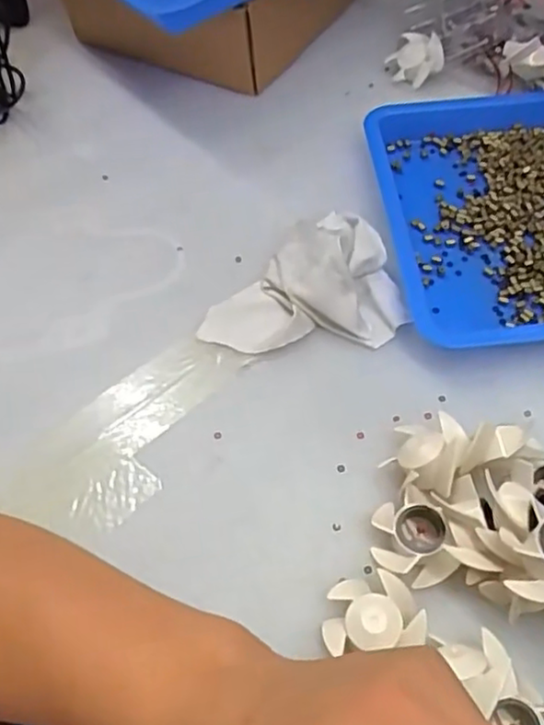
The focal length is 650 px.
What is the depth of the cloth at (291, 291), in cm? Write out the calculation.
Edges: (196, 331), (408, 321)
Physical size ≈ 12.6 cm
Apparent size = √((408 − 196)² + (331 − 321)²) = 212 px
Distance = focal length × physical size ÷ apparent size = 650 × 12.6 ÷ 212 = 38.6 cm
